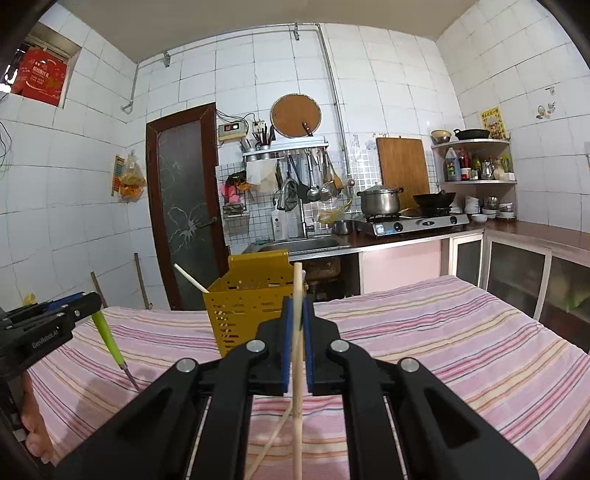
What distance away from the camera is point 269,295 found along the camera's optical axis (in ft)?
1.025

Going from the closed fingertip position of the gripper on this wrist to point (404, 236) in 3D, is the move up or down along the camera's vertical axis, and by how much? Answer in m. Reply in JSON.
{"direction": "up", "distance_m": 0.067}

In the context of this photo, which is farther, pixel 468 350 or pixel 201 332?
pixel 201 332

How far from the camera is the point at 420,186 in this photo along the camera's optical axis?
5.242ft

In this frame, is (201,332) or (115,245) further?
(115,245)

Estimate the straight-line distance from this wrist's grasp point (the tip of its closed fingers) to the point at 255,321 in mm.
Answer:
215

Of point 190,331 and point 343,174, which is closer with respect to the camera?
point 190,331

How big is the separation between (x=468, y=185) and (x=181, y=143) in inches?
97.34

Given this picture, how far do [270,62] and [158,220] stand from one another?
1.598 meters

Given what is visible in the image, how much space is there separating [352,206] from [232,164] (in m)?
0.928

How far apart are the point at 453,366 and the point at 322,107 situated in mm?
1760

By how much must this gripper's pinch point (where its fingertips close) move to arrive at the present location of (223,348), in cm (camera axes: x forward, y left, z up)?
(20.4, 12.1, -13.8)

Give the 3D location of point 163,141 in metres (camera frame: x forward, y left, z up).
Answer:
(1.522, 1.102, 0.838)

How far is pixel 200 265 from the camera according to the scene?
1696 millimetres

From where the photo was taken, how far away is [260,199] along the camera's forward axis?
1.591m

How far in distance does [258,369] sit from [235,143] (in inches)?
67.15

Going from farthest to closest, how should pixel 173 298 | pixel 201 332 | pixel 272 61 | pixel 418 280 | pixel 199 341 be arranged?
pixel 173 298 → pixel 272 61 → pixel 418 280 → pixel 201 332 → pixel 199 341

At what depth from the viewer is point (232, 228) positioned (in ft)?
5.335

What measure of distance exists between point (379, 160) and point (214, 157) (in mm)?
1249

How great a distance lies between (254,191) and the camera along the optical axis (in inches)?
60.98

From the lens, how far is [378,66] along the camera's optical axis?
145.1 cm

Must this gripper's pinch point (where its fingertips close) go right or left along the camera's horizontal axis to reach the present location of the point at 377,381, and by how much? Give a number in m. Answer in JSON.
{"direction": "right", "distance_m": 0.023}

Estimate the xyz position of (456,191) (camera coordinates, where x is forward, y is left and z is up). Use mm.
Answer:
(1581, -1402, 447)

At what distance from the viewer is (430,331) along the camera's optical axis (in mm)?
323

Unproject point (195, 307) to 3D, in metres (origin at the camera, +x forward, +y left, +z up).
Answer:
(1.761, 0.862, -0.556)

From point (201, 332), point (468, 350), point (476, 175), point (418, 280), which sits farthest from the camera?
point (476, 175)

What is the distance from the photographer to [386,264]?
113.5 cm
